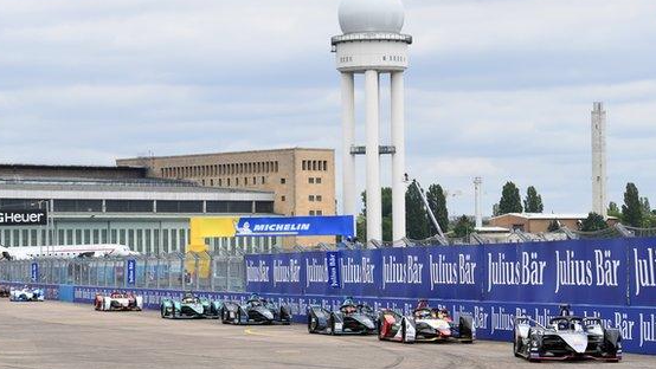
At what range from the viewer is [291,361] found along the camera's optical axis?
32.1 m

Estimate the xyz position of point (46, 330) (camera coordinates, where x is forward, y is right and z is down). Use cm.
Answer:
(4843, -891, 463)

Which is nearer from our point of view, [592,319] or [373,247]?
[592,319]

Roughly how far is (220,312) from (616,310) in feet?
81.2

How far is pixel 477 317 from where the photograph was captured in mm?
40959

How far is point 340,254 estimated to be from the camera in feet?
170

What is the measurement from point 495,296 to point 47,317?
25560 millimetres

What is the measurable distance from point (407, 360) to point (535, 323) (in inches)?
117

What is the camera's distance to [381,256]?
159 feet

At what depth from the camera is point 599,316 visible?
34.9 m

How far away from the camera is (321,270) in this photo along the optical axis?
53423 mm

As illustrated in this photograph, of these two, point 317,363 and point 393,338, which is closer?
point 317,363

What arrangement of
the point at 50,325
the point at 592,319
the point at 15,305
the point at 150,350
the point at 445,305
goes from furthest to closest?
the point at 15,305 > the point at 50,325 > the point at 445,305 > the point at 150,350 > the point at 592,319

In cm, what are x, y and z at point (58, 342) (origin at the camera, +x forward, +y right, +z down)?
(4083, -719, 422)

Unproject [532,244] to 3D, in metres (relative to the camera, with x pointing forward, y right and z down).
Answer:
(38.62, 5.17, 1.51)

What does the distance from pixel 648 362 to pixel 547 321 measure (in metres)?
7.27

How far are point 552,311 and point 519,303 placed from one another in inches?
73.9

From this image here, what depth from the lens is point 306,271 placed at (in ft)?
181

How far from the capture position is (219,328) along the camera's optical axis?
1961 inches

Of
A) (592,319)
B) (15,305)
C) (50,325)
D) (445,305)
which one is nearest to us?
(592,319)

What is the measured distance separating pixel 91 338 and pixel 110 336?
1385 mm

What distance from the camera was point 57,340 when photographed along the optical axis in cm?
4214
